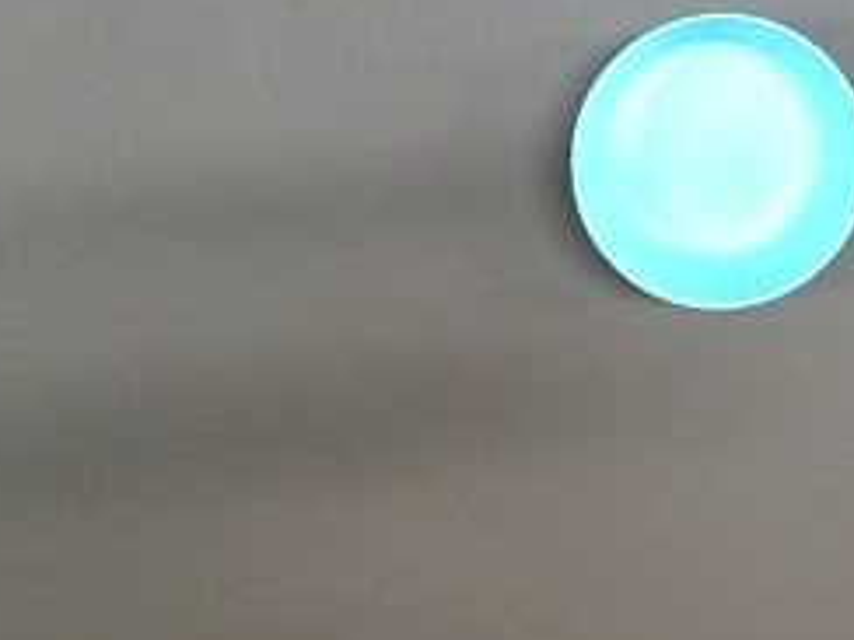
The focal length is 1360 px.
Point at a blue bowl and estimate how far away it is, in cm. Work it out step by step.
Position in the image: (722, 152)
Edges: (721, 15), (721, 309)
Span in pixels = 309 - 15 = 294 px
Real span ≈ 12.2 cm
Distance = focal length × real span / span in pixels = 1360 × 12.2 / 294 = 56.4 cm
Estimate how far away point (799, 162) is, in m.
0.58
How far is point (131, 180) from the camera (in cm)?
58.3
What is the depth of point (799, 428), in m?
0.60
